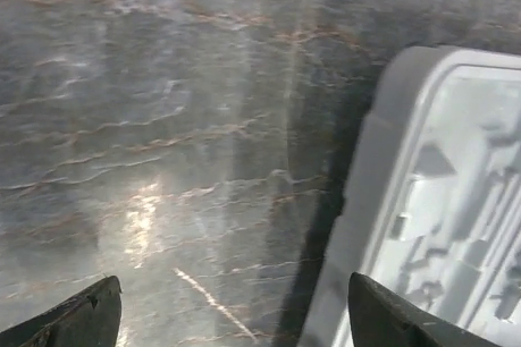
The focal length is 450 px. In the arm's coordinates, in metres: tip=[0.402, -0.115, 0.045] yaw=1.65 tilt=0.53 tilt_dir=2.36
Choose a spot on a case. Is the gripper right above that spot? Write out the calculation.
Case: pixel (471, 219)
Going straight down, the gripper lands at: (200, 242)
Offset right in the image ≈ 0.133 m
Offset up in the image ≈ -0.011 m, ignoring height (the point only appears above the landing spot because of the viewpoint)
Image right, in the arm's axes = (cos(yaw), sin(yaw)) = (cos(1.65), sin(1.65)) = (-0.079, 0.997)
Image up, in the arm's axes = (-sin(yaw), cos(yaw)) = (-0.997, -0.079)
Move = offset right * image right + offset up * image up = 0.133 * (-0.079, 0.997) + (-0.011) * (-0.997, -0.079) = (0.000, 0.133) m
Goal = tip + move = (0.402, -0.115) + (0.000, 0.133) = (0.402, 0.018) m
Distance to move = sqrt(0.000^2 + 0.133^2) = 0.133 m
Lined up (within 0.02 m)? 0.133 >= 0.02, so no
